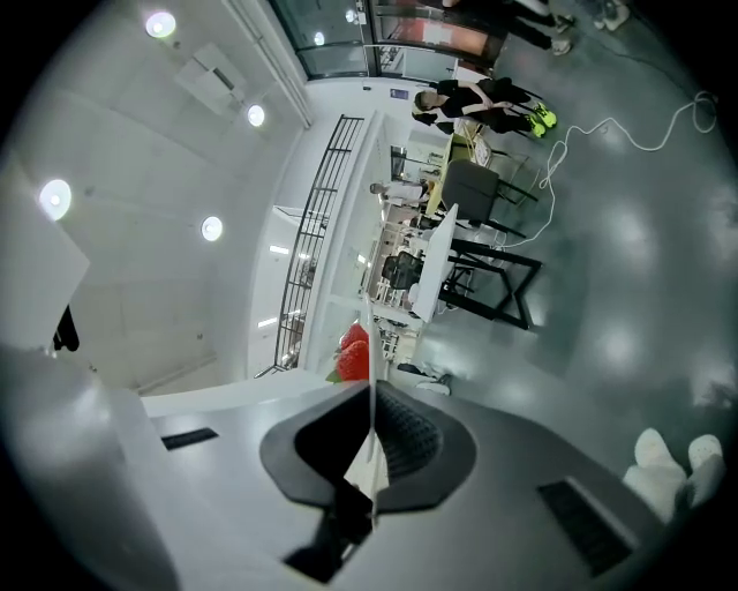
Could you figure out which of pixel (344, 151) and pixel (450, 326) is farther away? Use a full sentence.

Between pixel (450, 326) and pixel (344, 151), the one that lies farther from the camera is pixel (344, 151).

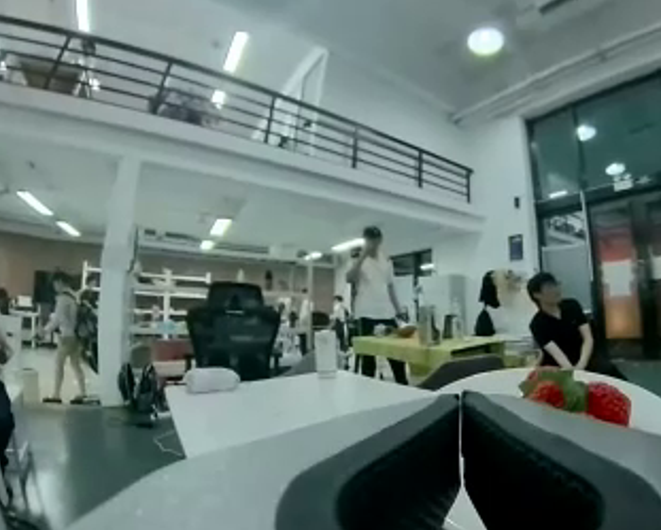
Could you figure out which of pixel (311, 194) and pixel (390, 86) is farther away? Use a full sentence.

Between pixel (390, 86) and pixel (311, 194), the one that lies farther from the camera is pixel (390, 86).

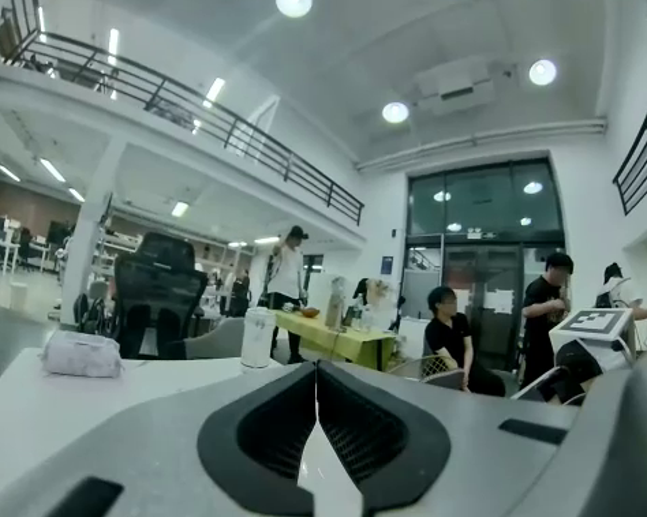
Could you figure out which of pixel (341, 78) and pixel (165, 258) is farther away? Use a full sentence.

Between pixel (165, 258) and pixel (341, 78), the one that lies farther from the camera is pixel (341, 78).

